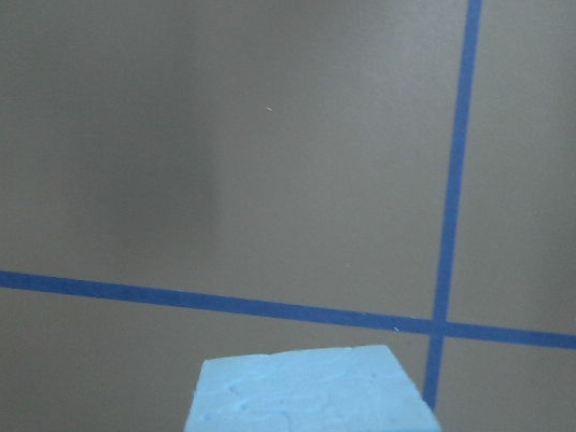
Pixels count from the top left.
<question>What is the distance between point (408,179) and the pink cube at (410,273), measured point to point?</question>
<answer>I can't spot any pink cube.</answer>
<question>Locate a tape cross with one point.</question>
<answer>(436,328)</answer>
